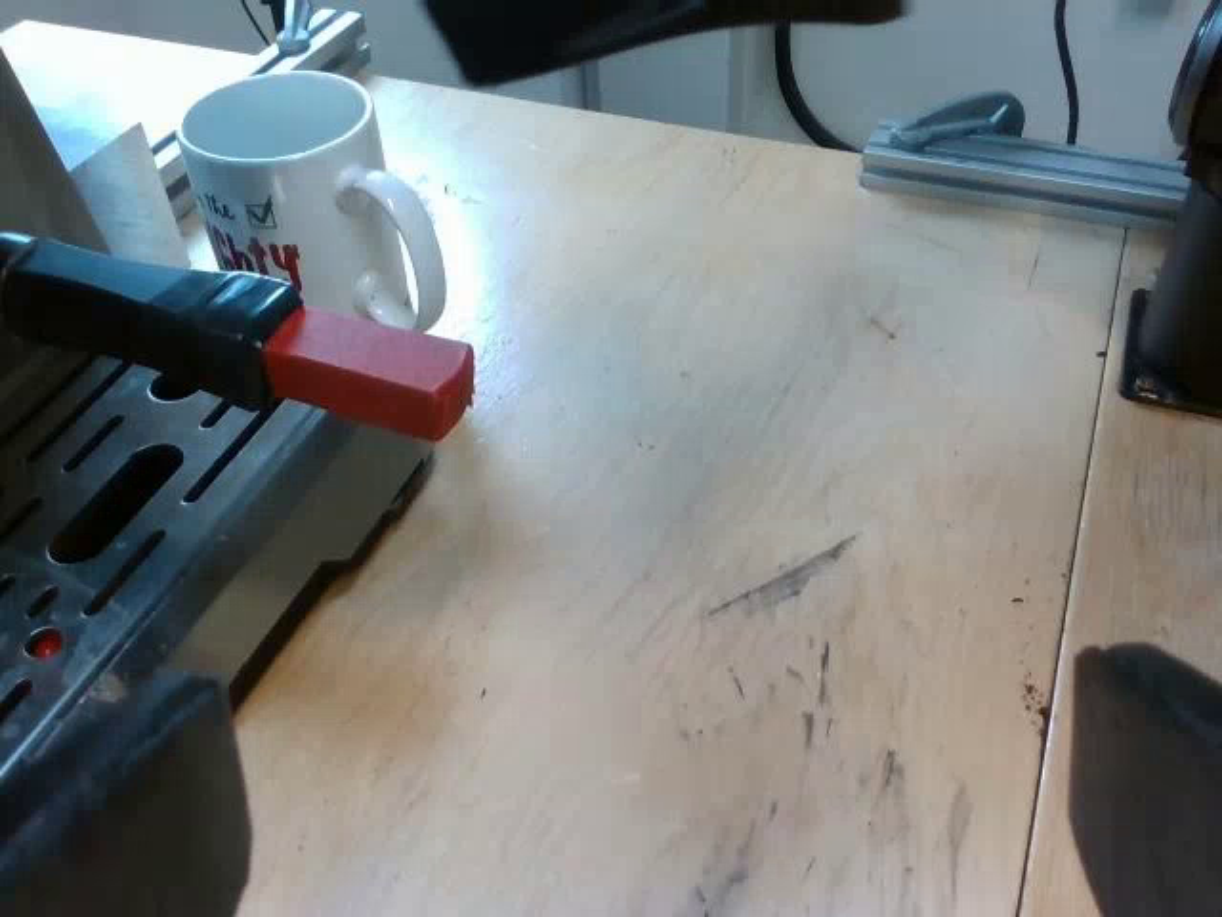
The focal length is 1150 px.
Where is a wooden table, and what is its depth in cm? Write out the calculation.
Pixel: (764, 478)
Edges: (410, 512), (1063, 614)
Apparent span = √((1063 - 410)² + (614 - 512)²) = 661 px
Physical span ≈ 24.3 cm
Depth = focal length × physical span / apparent span = 1150 × 24.3 / 661 = 42.3 cm
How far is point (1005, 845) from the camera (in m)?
0.344
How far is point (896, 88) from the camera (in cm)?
136.8
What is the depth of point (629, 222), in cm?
59.7
